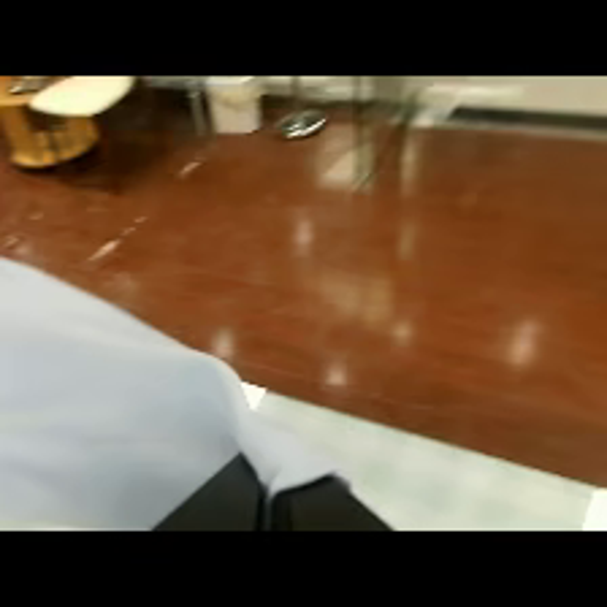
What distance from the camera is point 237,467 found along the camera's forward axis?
6.54 inches

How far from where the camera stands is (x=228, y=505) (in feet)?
0.468
